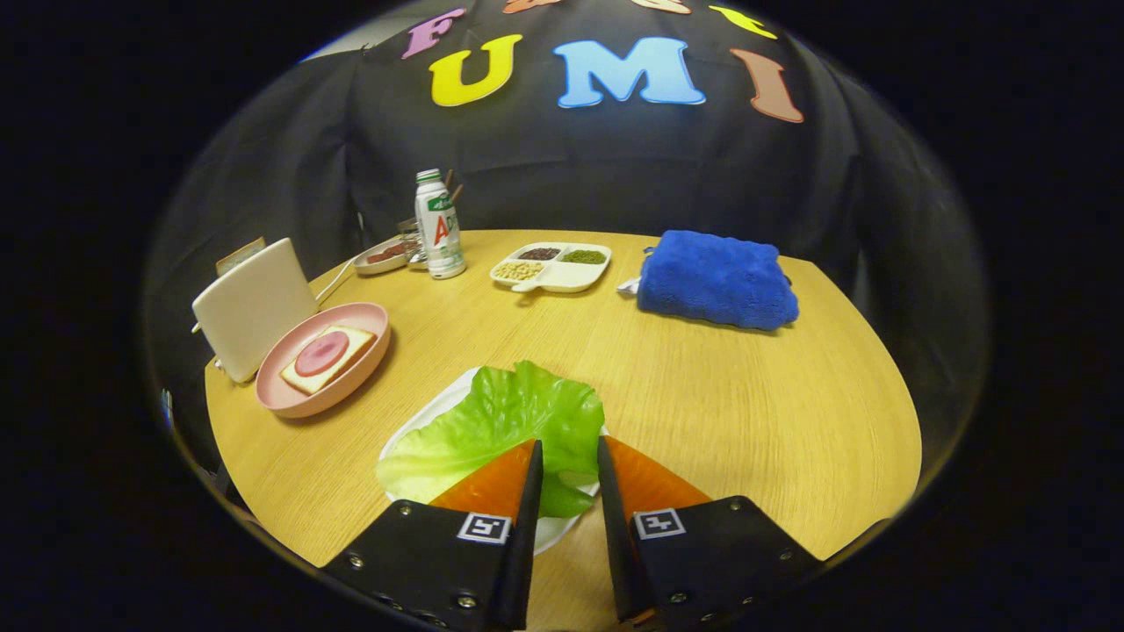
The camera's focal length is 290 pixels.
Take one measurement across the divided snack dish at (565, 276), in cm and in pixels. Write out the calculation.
Real span ≈ 17.7 cm
Edge pixels: (493, 267), (607, 267)
Span in pixels = 607 − 493 = 114 px
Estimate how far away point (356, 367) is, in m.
0.213
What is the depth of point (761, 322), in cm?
26.9
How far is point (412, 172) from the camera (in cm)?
67.8
